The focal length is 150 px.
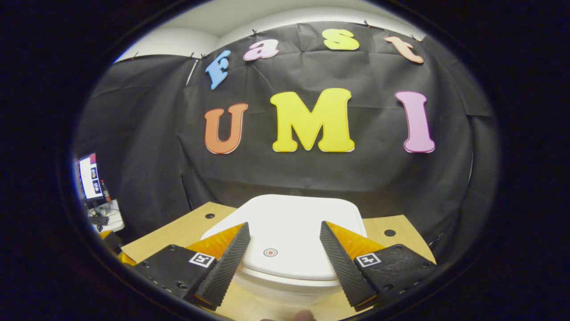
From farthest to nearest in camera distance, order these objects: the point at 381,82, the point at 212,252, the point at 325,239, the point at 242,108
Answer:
the point at 242,108 → the point at 381,82 → the point at 325,239 → the point at 212,252

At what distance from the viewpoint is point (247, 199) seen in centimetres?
71.5

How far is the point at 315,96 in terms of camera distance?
0.514 meters

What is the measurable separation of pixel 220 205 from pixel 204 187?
18.5 centimetres

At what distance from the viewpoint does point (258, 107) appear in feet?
1.993

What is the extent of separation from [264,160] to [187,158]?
60.3 cm

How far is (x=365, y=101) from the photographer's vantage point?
1.471 feet

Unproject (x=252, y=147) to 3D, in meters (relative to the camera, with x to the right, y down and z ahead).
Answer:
(-0.162, -0.098, 0.653)

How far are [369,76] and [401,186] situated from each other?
542 mm

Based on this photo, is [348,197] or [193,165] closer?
[348,197]

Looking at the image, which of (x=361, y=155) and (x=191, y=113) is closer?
(x=361, y=155)

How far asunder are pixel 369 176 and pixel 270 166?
0.434 metres

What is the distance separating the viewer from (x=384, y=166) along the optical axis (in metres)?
0.467

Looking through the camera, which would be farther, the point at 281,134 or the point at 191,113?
the point at 191,113

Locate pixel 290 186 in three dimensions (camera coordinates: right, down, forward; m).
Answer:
(0.013, 0.104, 0.633)

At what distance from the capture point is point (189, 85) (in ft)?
2.415

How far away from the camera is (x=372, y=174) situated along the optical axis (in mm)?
493

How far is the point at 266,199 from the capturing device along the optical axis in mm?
251

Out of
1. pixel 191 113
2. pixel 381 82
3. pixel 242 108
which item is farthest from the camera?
pixel 191 113

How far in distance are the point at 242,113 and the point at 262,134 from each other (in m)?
0.171

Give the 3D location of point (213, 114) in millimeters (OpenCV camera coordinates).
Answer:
(-432, -342, 702)

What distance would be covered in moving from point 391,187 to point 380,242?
258 mm

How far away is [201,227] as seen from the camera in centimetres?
52.3
